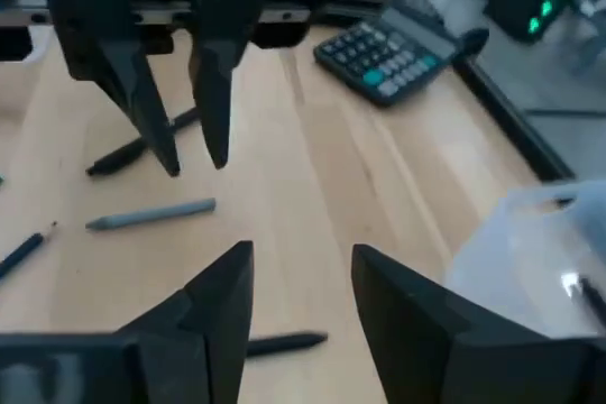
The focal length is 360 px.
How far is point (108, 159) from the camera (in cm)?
27.9
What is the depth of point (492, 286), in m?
0.25
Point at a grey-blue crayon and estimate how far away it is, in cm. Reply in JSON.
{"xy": [112, 222], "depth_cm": 24.9}
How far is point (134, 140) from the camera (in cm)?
29.8
